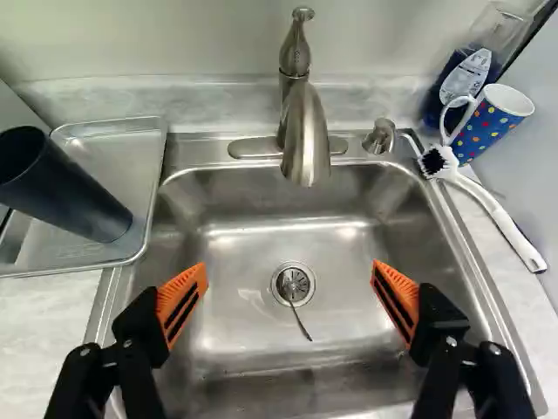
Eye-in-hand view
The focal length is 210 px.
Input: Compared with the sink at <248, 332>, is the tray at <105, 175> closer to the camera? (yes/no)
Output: Yes
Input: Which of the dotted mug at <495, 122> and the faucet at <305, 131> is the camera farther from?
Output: dotted mug
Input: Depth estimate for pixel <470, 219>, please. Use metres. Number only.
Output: 0.396
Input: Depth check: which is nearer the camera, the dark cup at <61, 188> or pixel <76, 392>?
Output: pixel <76, 392>
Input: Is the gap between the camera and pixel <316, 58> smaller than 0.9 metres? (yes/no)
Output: Yes
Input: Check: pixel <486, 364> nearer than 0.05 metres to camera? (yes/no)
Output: No
